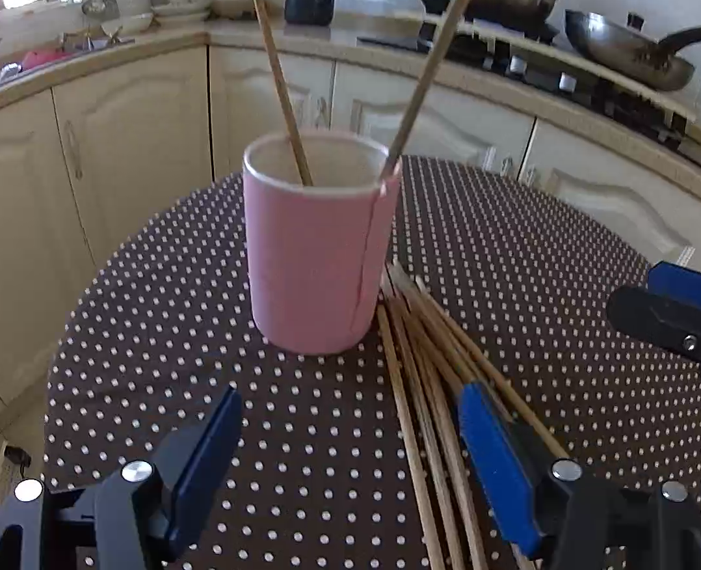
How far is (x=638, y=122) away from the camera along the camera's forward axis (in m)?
0.605

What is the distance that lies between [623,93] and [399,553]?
0.907 metres

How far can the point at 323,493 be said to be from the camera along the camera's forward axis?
0.575 ft

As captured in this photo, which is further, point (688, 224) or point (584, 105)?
point (584, 105)

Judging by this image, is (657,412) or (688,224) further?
(688,224)

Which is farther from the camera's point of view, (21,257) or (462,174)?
(21,257)

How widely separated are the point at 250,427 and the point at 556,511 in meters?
0.167

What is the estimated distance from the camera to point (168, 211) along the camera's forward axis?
0.338 meters

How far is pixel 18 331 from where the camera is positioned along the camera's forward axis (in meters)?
0.716

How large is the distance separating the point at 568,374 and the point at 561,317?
0.195 ft

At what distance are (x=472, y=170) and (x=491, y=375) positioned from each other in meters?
0.321

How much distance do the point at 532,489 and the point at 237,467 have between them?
154 millimetres

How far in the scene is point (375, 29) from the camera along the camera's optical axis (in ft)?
3.361

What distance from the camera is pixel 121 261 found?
28.2 cm

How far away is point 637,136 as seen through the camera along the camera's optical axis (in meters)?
0.504

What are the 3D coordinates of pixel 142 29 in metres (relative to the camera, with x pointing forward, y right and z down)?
(0.938, -0.647, -0.797)

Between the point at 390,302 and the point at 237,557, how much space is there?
7.27 inches

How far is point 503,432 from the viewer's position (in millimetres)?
89

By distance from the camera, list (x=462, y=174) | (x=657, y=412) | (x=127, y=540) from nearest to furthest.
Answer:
(x=127, y=540) → (x=657, y=412) → (x=462, y=174)

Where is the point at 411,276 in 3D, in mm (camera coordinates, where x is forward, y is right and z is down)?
(304, 47, -6)

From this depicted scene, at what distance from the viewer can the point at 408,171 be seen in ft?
1.473

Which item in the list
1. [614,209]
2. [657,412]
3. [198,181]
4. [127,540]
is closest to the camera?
[127,540]

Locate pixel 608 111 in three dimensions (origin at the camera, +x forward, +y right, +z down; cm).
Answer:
(60.2, 49.7, -33.4)
